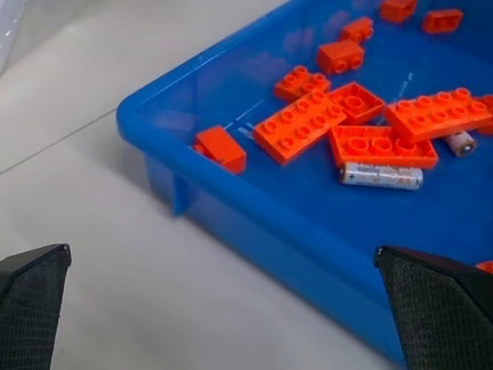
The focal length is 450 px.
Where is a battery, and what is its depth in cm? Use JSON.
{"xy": [380, 175], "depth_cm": 25.5}
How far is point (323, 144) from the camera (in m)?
0.29
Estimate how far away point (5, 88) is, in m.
0.34
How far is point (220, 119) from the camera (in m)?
0.29
